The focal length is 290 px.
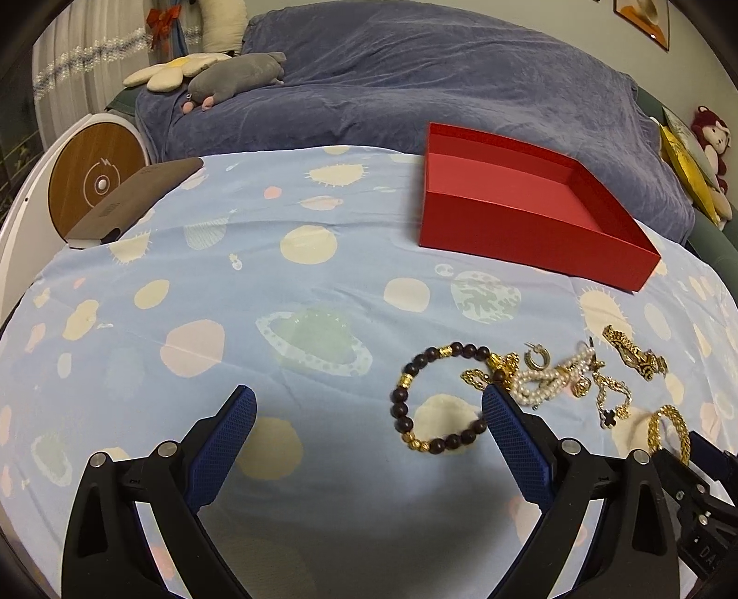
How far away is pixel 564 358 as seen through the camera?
0.155 m

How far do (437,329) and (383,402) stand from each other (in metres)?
0.057

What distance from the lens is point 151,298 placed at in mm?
178

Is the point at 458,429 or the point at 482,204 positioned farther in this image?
the point at 482,204

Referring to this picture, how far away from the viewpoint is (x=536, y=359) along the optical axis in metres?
0.156

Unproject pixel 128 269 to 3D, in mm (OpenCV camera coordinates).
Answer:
(-227, -31, 201)

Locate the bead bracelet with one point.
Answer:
(434, 401)

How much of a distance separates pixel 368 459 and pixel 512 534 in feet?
0.273

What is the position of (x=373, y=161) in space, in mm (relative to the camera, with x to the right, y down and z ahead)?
(5, -175, 336)

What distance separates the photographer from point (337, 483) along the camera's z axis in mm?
110

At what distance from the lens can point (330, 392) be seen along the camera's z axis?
140mm

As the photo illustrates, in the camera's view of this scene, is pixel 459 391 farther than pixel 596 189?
No

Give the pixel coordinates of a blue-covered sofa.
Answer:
(415,76)

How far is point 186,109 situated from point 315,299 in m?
1.121

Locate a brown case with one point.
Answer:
(132, 202)

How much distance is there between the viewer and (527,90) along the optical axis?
789 millimetres

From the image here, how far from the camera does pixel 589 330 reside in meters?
0.170

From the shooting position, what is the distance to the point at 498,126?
639 mm

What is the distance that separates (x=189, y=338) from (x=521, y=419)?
18.4 cm

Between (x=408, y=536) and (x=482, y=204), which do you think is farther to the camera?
(x=482, y=204)
